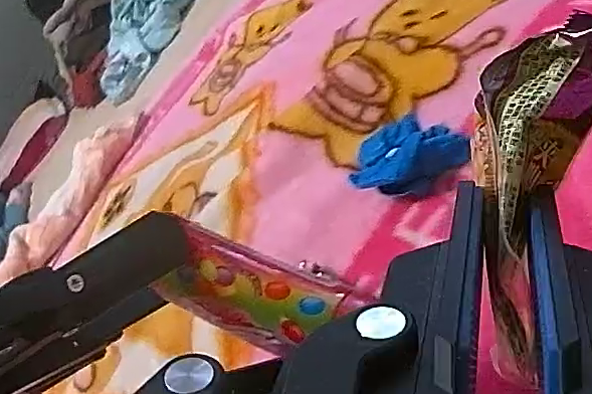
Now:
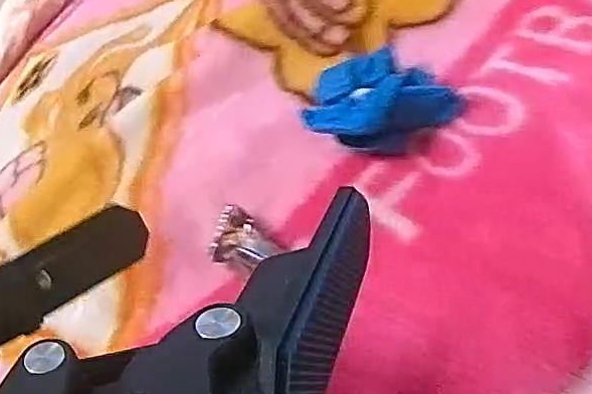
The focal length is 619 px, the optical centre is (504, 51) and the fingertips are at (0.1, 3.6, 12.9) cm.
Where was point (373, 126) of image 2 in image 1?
[404, 173]
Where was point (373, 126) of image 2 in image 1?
[404, 173]
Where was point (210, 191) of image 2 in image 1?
[287, 256]
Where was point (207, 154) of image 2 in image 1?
[281, 229]
